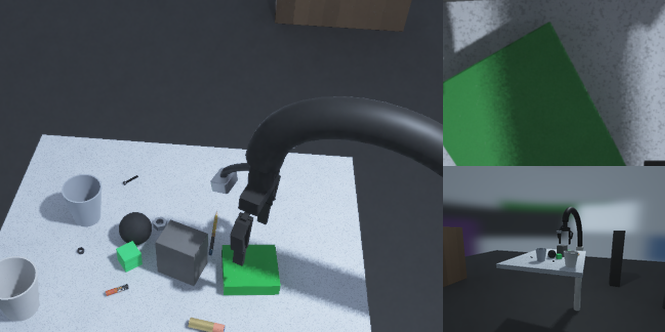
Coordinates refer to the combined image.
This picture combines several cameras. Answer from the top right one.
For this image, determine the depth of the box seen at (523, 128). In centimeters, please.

17.4 cm

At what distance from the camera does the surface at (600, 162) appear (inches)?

7.0 in

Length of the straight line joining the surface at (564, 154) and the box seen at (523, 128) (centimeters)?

3.1 cm

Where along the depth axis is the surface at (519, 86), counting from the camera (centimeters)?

16.9 cm

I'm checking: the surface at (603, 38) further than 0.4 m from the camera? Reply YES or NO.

NO

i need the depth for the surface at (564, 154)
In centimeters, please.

17.8 cm

